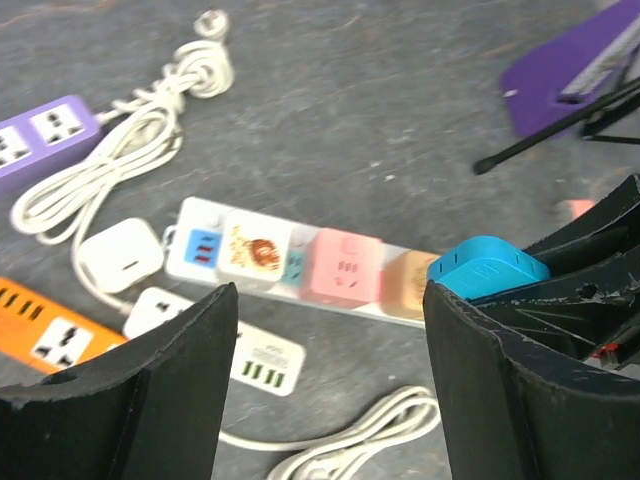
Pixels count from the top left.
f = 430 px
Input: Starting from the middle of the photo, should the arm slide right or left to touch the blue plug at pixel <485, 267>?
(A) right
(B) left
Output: A
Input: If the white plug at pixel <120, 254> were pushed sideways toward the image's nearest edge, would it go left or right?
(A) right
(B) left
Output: B
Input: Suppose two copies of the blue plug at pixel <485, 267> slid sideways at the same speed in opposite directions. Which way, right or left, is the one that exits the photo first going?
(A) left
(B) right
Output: B
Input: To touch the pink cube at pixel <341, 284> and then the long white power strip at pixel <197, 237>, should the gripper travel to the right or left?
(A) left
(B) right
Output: A
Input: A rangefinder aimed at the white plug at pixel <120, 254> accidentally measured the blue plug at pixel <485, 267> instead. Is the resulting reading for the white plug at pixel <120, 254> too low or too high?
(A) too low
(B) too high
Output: A
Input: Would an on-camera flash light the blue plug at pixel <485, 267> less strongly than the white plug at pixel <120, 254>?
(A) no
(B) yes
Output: A
